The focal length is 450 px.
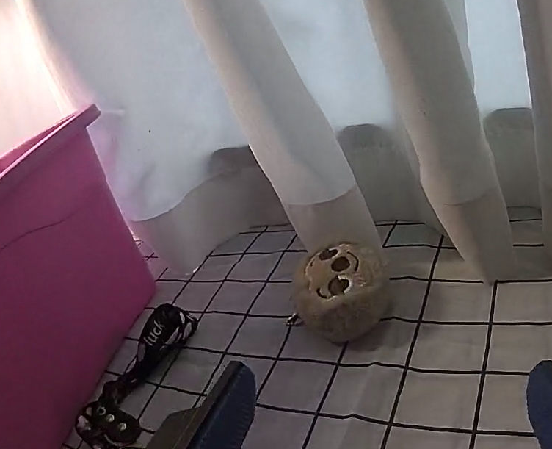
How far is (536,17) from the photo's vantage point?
0.596 ft

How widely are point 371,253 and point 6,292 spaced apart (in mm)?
266

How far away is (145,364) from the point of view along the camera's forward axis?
34.2 cm

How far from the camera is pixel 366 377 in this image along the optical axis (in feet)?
0.851

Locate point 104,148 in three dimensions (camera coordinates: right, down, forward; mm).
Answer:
(-160, -70, 393)

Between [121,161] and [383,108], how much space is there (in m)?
0.236

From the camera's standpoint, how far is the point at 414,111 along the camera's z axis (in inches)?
9.41

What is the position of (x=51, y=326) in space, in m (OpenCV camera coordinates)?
(-0.183, 0.074, 0.322)

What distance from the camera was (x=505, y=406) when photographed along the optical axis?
0.669 feet

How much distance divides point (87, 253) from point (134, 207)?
7.5 centimetres

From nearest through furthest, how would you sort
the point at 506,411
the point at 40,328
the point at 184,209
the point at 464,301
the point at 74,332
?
1. the point at 506,411
2. the point at 464,301
3. the point at 40,328
4. the point at 74,332
5. the point at 184,209

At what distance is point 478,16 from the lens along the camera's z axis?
0.274 meters

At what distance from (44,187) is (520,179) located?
14.72 inches

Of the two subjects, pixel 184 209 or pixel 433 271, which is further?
pixel 184 209

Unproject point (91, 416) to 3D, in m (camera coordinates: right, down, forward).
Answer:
(-0.149, 0.138, 0.305)

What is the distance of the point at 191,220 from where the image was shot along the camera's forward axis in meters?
0.446

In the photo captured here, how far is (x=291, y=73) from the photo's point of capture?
28.0 centimetres

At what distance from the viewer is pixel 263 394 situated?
0.927ft

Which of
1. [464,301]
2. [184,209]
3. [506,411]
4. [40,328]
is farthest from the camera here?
[184,209]

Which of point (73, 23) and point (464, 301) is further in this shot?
point (73, 23)

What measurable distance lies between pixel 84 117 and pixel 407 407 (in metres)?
0.324

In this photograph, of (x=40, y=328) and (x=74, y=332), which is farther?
(x=74, y=332)

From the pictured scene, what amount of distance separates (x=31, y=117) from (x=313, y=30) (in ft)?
1.331
